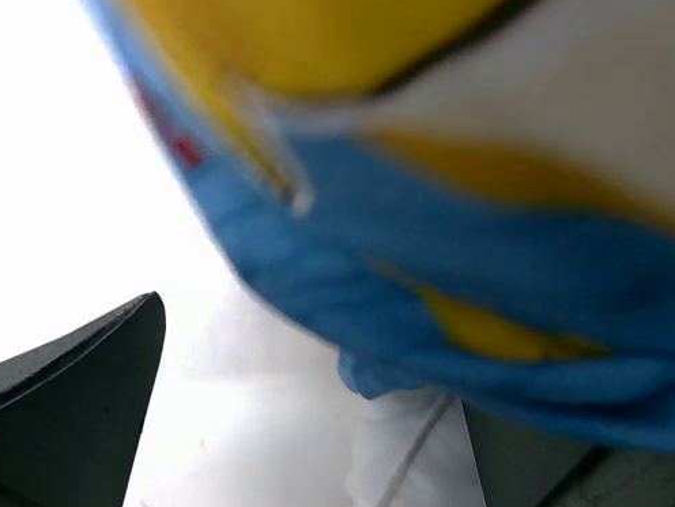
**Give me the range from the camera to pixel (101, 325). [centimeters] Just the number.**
11

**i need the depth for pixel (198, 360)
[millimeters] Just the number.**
236

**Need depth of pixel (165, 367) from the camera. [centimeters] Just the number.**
24

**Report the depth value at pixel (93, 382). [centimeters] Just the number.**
10

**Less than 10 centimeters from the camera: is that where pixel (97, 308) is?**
No.

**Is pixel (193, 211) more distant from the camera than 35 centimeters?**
No.

